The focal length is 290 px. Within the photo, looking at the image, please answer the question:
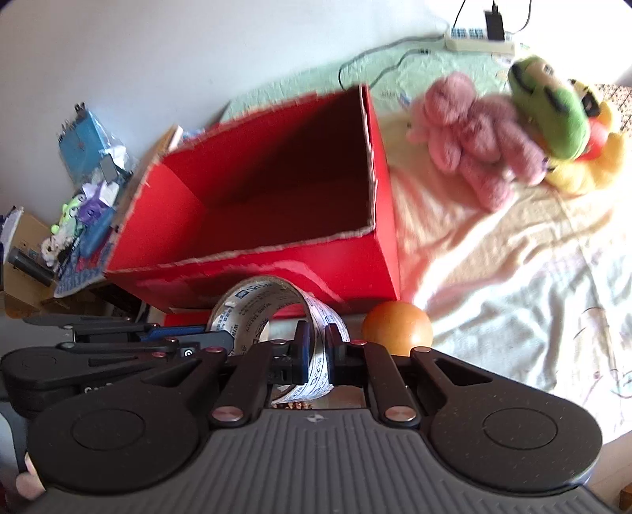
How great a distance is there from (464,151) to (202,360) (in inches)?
11.99

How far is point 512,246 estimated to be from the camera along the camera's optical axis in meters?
0.250

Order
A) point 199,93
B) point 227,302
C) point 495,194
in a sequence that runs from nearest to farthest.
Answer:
point 227,302, point 495,194, point 199,93

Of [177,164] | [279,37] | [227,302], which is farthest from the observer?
[279,37]

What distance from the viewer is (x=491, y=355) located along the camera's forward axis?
0.212 m

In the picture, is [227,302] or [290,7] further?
[290,7]

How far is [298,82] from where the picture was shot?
0.599 metres

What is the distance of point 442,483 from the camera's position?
1.37 inches

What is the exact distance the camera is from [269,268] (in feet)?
0.668

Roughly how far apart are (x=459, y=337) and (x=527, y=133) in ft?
0.707

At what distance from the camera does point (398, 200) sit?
330 millimetres

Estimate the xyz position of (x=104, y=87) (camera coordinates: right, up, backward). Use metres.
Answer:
(-0.630, 0.500, -0.591)

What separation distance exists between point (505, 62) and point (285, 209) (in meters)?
0.526

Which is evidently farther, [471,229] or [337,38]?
[337,38]

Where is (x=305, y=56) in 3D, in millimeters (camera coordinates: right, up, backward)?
(-28, 485, -596)

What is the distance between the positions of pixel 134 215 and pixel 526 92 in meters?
0.466

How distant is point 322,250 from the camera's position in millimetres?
184

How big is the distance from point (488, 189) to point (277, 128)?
9.45 inches

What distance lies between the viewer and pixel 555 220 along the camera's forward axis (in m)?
0.241

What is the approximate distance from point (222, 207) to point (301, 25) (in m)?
0.476

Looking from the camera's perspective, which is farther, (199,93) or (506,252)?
(199,93)

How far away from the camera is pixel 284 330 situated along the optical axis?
28.3 centimetres

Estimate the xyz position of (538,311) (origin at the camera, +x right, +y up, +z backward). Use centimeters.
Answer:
(20.3, -5.1, -21.0)
